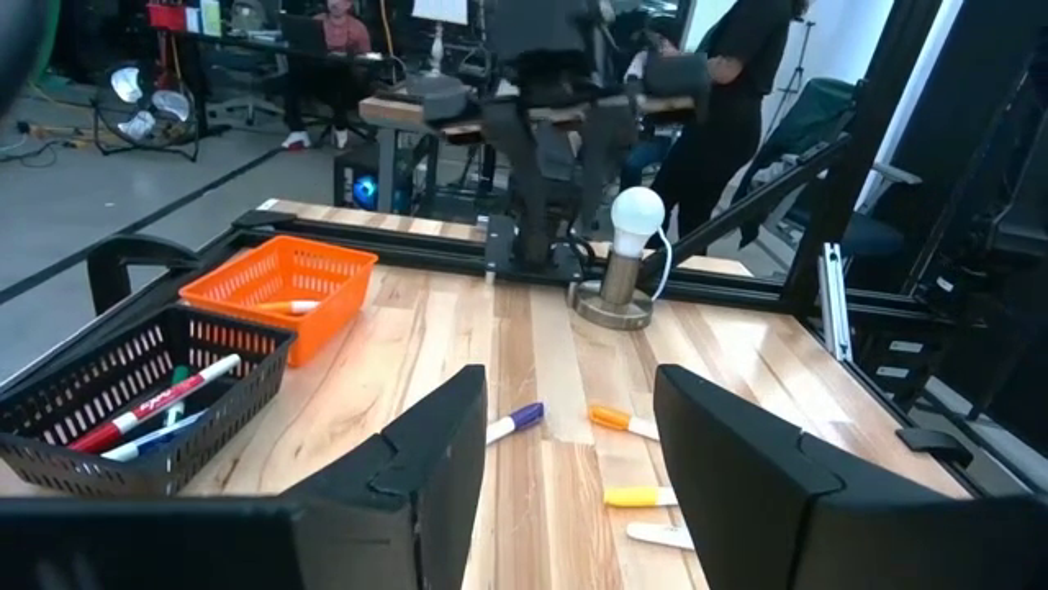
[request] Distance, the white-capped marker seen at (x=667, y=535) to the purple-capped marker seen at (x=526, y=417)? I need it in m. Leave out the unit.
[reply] 0.137
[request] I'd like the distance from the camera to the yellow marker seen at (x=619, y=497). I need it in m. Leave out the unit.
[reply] 0.373
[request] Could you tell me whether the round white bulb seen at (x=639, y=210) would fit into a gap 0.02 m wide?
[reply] No
